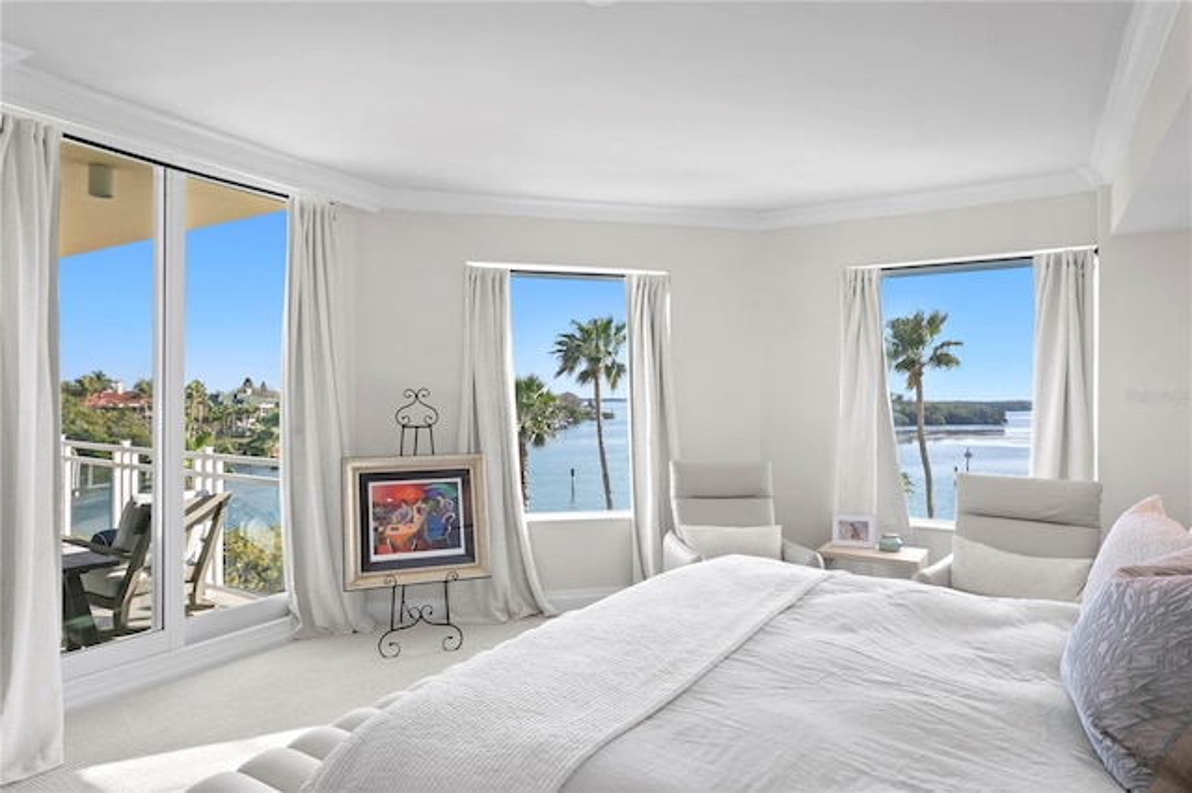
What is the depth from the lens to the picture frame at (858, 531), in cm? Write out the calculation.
Edge pixels: (833, 531), (877, 531)
Real size across the line of sight ≈ 27.1 cm
Apparent size = 877 − 833 = 44 px
Focal length ≈ 790 px
Depth = focal length × real size / apparent size = 790 × 27.1 / 44 = 486.6 cm
